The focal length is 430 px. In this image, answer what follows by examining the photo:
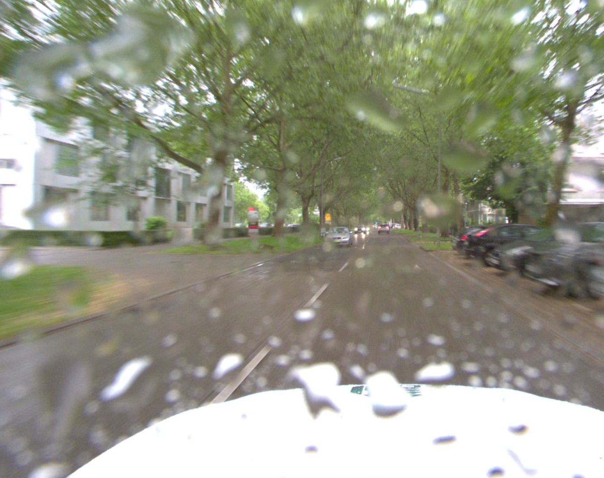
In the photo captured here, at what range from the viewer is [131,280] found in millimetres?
12674

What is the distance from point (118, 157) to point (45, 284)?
2187cm

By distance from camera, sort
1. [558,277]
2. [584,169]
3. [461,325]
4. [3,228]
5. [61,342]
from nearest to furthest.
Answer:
[461,325] → [61,342] → [558,277] → [3,228] → [584,169]

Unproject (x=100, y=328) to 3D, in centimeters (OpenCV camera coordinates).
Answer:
(-309, 138, 760)

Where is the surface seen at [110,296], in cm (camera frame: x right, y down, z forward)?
(-406, 123, 1046)

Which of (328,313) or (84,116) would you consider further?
(84,116)

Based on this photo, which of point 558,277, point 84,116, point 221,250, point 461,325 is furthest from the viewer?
point 221,250

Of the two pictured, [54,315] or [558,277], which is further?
[54,315]

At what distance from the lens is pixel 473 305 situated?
751cm

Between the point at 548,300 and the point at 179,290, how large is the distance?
8.66m

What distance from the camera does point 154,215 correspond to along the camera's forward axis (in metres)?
49.3

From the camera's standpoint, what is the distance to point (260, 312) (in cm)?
799

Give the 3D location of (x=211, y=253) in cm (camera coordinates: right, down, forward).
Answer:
(-410, 67, 2197)

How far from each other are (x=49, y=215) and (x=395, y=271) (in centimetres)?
3048

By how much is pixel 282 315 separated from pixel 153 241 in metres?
22.8

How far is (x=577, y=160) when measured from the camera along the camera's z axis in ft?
111

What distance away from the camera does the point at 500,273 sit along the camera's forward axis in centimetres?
1167

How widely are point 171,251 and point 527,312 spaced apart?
720 inches

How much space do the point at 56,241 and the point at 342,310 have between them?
20514mm

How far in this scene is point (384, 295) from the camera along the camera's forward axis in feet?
29.9

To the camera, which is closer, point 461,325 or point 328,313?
point 461,325

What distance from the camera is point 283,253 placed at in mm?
23708

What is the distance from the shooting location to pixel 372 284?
10.7 metres
